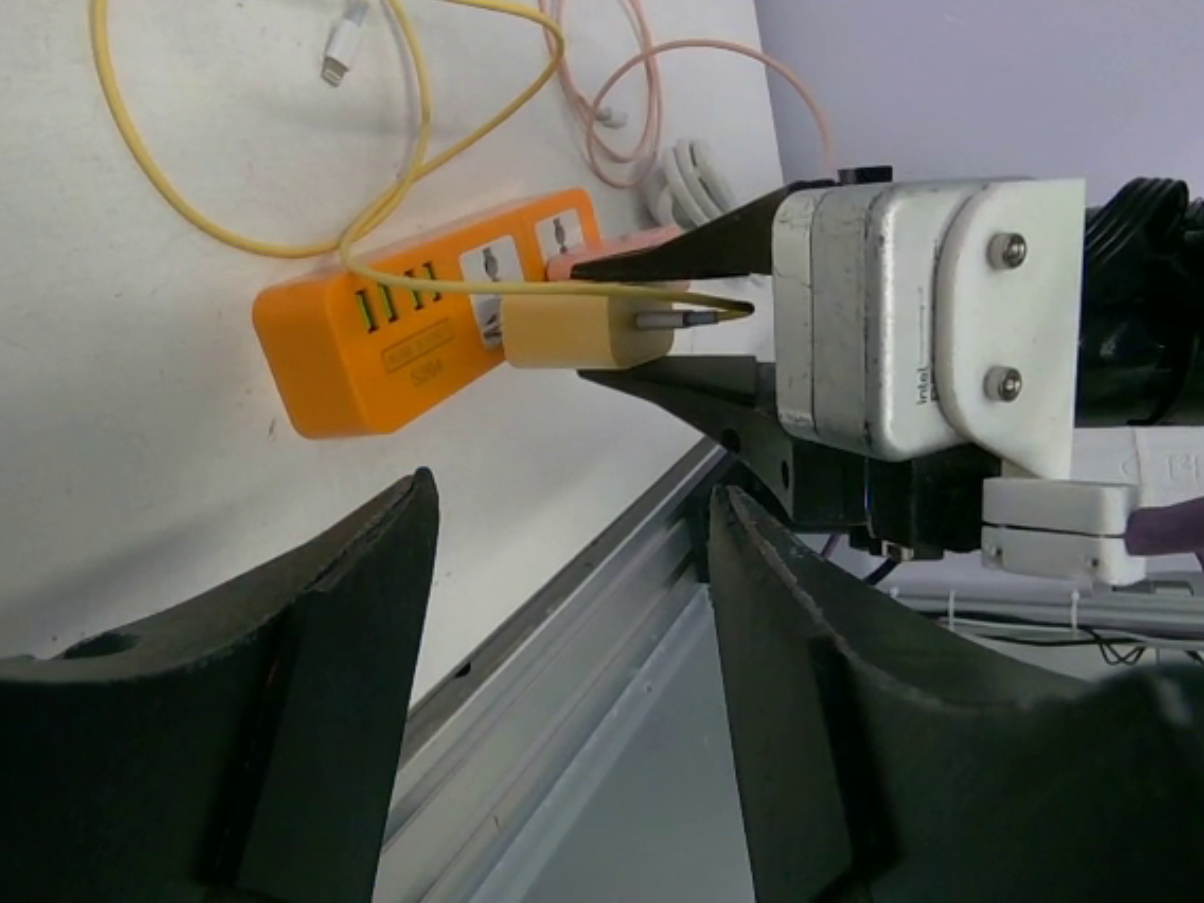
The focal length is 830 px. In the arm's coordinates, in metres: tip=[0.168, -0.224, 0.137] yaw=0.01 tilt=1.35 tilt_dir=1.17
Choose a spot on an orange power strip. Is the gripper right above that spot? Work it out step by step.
Orange power strip: pixel (365, 357)
Spot straight below the gripper: (572, 498)
Gap right in the picture: about 0.039 m, ignoring height (the point only appears left of the landing spot because of the viewpoint)
Gap up in the picture: about 0.049 m
Picture right, in the arm's axes = (cos(yaw), sin(yaw)) = (cos(0.01), sin(0.01)) = (1.000, 0.010)
Picture up, in the arm's axes = (-sin(yaw), cos(yaw)) = (-0.010, 1.000)
Move = gap right * picture right + gap up * picture up = 0.039 * (1.000, 0.010) + 0.049 * (-0.010, 1.000) = (0.039, 0.049) m
Goal = tip + move = (0.168, -0.224) + (0.039, 0.049) = (0.207, -0.175) m
Length of the move = sqrt(0.039^2 + 0.049^2) = 0.063 m
Lined up (within 0.02 m)? 0.063 >= 0.02, so no
